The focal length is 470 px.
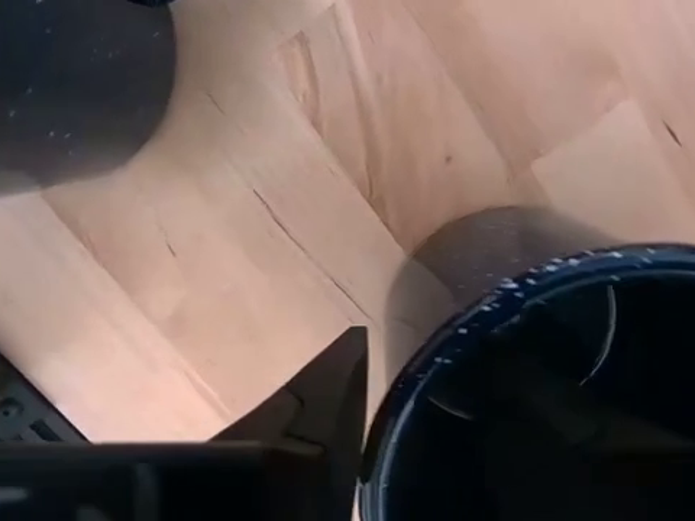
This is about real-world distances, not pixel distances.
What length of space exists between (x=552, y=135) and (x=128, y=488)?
0.501ft

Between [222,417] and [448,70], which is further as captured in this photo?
[222,417]

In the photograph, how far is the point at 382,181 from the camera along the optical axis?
0.518 feet

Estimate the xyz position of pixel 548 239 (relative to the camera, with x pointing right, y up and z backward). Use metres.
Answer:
(0.069, 0.007, -0.158)

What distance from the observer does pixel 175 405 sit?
0.610 ft

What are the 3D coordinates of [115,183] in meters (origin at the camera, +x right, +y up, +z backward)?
(-0.079, 0.026, -0.165)

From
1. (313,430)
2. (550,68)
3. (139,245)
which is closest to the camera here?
(313,430)

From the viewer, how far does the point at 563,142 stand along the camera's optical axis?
0.150 metres

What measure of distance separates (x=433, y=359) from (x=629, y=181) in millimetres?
121

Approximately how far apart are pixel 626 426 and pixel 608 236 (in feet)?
0.374

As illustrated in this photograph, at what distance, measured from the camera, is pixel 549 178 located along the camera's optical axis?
0.153 m

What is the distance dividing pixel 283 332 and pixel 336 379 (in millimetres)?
101

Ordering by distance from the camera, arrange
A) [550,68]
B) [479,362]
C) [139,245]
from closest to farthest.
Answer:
[479,362]
[550,68]
[139,245]

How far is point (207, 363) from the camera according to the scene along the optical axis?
18.0 centimetres

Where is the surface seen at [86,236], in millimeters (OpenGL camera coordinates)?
(-91, 8, -170)

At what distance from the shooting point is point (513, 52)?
0.144 metres

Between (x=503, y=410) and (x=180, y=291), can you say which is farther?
(x=180, y=291)

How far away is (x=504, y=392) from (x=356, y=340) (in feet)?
0.100

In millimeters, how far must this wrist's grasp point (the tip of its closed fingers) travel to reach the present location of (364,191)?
67

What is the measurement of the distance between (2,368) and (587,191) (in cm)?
22.1

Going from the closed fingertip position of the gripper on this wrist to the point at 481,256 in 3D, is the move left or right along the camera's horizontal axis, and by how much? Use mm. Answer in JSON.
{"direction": "right", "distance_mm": 29}

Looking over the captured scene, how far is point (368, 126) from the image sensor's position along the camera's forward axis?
0.504 ft

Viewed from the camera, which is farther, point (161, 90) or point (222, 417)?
point (222, 417)

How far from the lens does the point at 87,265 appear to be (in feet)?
0.568

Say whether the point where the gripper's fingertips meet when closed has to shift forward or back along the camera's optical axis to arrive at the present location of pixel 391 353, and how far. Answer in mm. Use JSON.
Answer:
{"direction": "forward", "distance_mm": 66}

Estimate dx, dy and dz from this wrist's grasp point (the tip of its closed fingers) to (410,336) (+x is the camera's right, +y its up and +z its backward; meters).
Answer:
(0.006, -0.009, -0.063)

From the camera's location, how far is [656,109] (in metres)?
0.145
